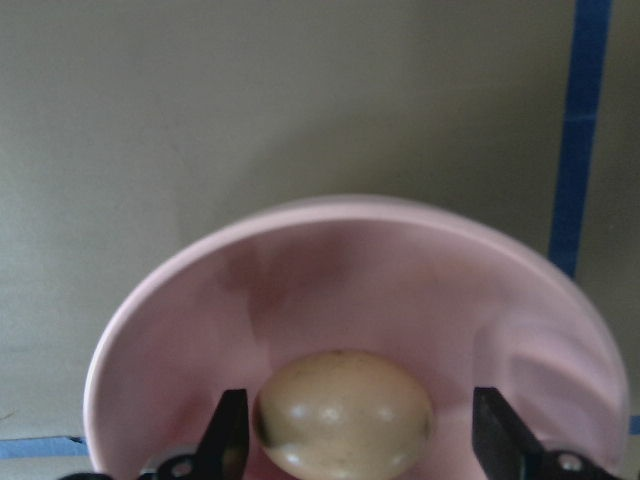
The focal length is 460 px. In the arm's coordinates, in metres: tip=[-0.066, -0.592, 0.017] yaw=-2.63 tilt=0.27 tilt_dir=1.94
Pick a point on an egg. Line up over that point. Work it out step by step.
Egg: at (345, 412)
Spot straight below the gripper: (358, 407)
Gap right in the image ≈ -0.005 m
Gap up in the image ≈ 0.014 m
Image right, in the arm's axes = (cos(yaw), sin(yaw)) = (cos(-2.63), sin(-2.63)) = (-0.872, -0.490)
Image up, in the arm's axes = (-sin(yaw), cos(yaw)) = (0.490, -0.872)
Move = gap right · image right + gap up · image up = -0.005 · (-0.872, -0.490) + 0.014 · (0.490, -0.872) = (0.011, -0.010) m
Goal = tip + move = (-0.066, -0.592) + (0.011, -0.010) = (-0.055, -0.602) m
Length of the move = √(0.011² + (-0.010)²) = 0.015 m
Lined up before the move (within 0.02 m)? 0.015 < 0.02, so yes
